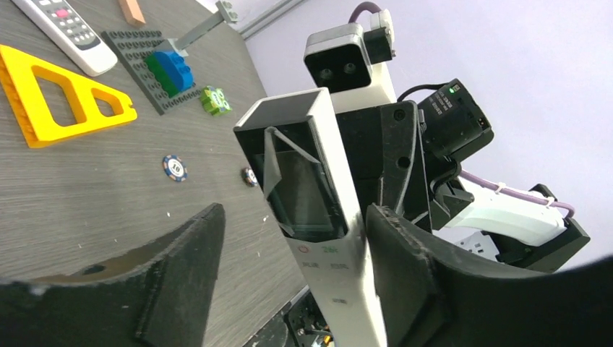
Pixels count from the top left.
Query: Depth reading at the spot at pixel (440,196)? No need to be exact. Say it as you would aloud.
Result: Thirty-two centimetres
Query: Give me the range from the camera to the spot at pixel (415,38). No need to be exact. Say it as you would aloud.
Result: Eighty-two centimetres
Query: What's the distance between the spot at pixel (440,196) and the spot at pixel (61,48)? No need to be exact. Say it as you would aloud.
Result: Forty-four centimetres
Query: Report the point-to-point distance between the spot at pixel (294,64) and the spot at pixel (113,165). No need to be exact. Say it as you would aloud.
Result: Sixty-nine centimetres
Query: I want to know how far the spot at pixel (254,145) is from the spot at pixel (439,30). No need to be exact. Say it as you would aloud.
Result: Eighty-seven centimetres
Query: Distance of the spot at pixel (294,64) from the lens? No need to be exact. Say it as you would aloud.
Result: Ninety-three centimetres
